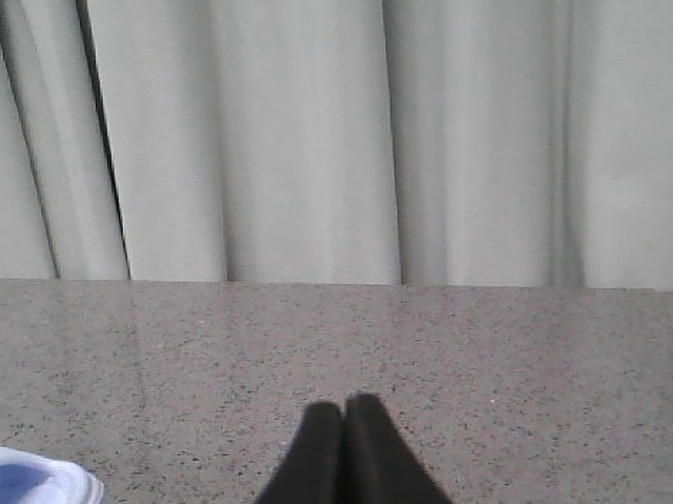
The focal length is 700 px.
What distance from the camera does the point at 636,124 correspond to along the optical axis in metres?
0.584

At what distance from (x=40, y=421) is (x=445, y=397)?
26.2cm

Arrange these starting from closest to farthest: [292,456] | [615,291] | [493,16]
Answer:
[292,456] < [493,16] < [615,291]

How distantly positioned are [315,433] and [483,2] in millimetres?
531

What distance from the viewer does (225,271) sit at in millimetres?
681

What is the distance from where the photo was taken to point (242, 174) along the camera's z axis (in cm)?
66.1

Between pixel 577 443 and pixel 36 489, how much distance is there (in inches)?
11.50

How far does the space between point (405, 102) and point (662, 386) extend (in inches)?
12.12

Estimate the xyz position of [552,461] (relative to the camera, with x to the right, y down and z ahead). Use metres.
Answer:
(0.122, 0.118, 0.393)

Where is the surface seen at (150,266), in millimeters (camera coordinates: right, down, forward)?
(-179, 14, 677)

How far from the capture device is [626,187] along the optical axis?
601 millimetres

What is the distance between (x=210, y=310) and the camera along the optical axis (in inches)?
23.90

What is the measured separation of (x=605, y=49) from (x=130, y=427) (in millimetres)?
461

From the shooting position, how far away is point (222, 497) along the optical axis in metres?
0.374

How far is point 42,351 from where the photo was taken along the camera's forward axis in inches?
21.46

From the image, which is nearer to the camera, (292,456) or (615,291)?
(292,456)

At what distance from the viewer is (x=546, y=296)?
61.3 cm

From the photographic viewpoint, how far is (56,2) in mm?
604

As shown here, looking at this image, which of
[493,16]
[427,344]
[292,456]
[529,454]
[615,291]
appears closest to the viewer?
[292,456]

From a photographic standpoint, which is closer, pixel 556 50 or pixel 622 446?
pixel 622 446

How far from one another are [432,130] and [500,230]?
10.8 centimetres

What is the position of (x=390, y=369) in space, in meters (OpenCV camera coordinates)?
(0.039, 0.084, 0.499)

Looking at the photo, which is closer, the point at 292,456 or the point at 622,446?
the point at 292,456
